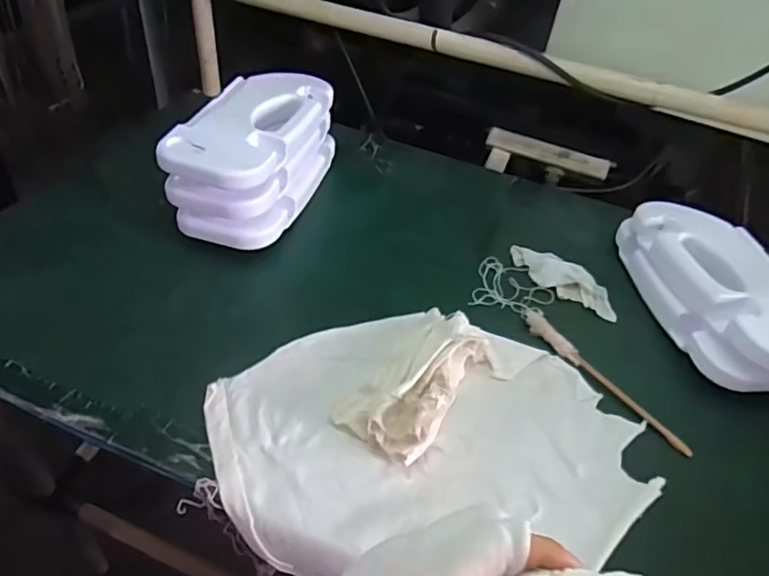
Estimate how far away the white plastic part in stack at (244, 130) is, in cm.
69.3
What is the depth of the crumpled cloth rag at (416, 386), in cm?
55.3
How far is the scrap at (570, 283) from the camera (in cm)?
69.7
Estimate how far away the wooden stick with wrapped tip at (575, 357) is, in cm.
59.1
